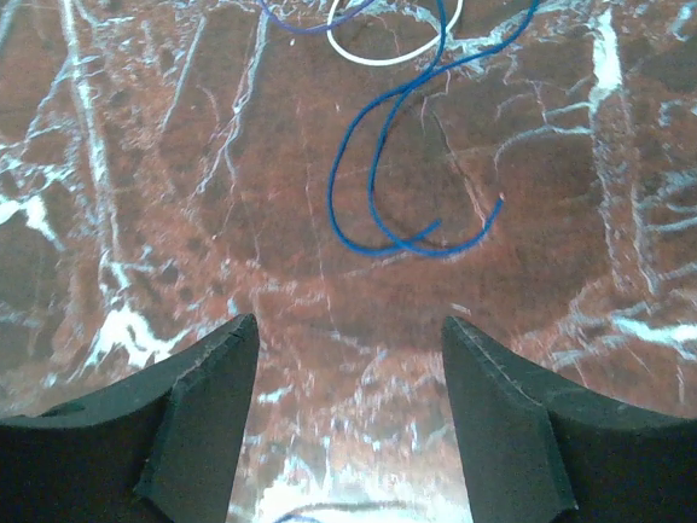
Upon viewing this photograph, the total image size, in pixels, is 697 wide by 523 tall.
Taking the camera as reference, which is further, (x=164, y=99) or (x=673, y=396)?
(x=164, y=99)

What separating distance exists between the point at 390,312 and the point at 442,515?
0.336ft

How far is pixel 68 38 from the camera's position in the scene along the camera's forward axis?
0.288 meters

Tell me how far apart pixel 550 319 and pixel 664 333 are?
1.83 inches

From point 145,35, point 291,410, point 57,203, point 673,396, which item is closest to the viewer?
point 673,396

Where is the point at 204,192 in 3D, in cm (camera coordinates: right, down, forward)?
(-8.0, -3.8, 26.4)

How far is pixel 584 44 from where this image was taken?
207mm

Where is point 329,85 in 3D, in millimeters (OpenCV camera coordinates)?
(-10, -90, 241)

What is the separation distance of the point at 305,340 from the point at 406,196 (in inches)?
3.56

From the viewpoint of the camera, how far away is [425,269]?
0.751ft

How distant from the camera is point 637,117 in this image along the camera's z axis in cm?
20.2

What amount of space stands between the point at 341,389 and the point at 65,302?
0.603 feet

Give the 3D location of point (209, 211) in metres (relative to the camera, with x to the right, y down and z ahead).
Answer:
(-0.077, -0.027, 0.263)

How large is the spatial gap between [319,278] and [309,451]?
91 mm

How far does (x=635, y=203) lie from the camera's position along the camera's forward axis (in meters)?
0.202

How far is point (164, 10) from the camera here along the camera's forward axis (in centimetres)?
26.8

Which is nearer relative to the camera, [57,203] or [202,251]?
[202,251]

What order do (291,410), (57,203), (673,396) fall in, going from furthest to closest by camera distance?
1. (57,203)
2. (291,410)
3. (673,396)

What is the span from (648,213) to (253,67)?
8.06 inches

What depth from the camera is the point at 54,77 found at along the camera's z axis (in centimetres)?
29.2

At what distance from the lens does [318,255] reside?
0.804 feet

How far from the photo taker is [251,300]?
256mm

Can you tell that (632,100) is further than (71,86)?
No
